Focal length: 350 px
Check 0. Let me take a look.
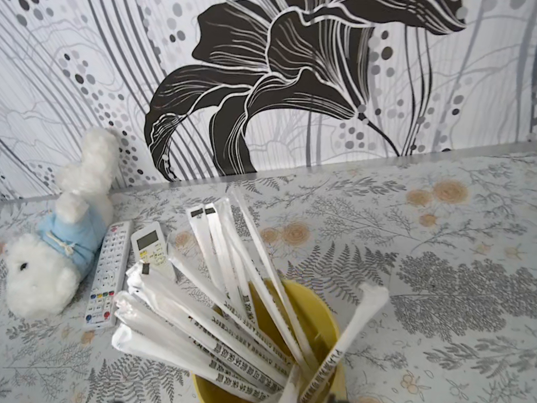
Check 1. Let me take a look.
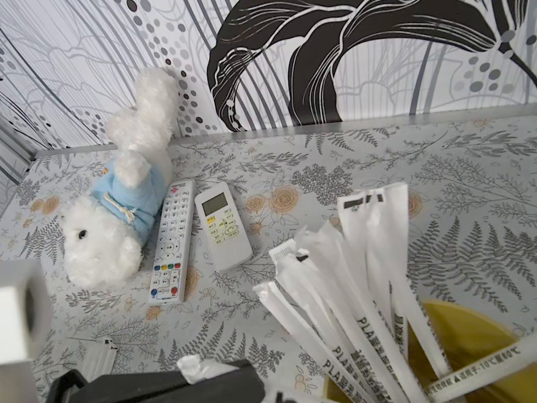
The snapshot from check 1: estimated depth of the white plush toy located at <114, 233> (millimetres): 424
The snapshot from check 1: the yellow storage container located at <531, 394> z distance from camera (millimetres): 199
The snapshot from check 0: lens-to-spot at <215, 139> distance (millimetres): 612
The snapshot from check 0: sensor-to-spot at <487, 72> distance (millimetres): 499
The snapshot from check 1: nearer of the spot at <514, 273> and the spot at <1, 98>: spot at <514, 273>
